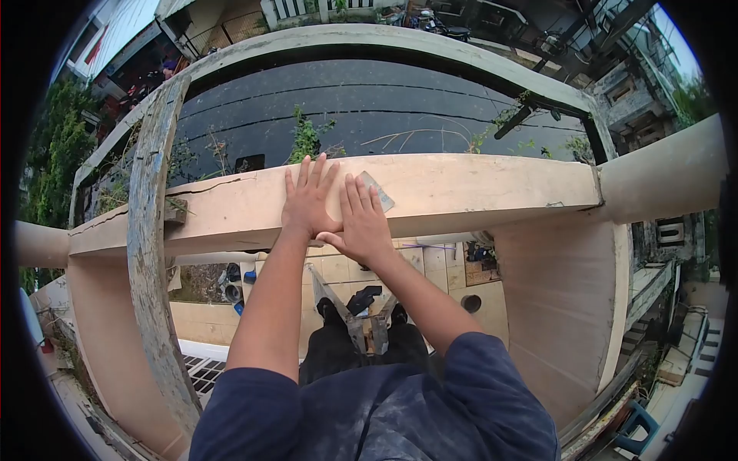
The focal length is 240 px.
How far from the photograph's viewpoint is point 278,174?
487mm

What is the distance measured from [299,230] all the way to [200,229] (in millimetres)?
287

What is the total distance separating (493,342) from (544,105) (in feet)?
3.952

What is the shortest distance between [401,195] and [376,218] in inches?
3.02

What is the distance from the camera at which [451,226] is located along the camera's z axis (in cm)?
192.1

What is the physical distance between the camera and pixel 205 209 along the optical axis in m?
0.463

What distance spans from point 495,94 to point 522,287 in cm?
106.4

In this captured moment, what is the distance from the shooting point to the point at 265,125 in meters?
0.817

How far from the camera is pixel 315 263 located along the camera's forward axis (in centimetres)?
362.8

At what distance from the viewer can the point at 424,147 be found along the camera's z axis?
852 mm

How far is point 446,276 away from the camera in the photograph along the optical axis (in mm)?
3906

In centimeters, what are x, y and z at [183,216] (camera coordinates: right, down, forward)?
(-48.9, -3.8, 44.4)

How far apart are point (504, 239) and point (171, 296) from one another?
550.0cm

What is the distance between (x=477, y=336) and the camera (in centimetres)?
34.8

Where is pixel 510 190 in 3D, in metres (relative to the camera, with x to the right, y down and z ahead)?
(0.334, -0.101, 0.514)

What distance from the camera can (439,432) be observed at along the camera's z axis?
183 mm

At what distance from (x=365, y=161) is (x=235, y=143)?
67.3 centimetres

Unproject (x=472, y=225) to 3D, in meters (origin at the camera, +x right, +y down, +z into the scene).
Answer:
(0.722, -0.041, 1.689)
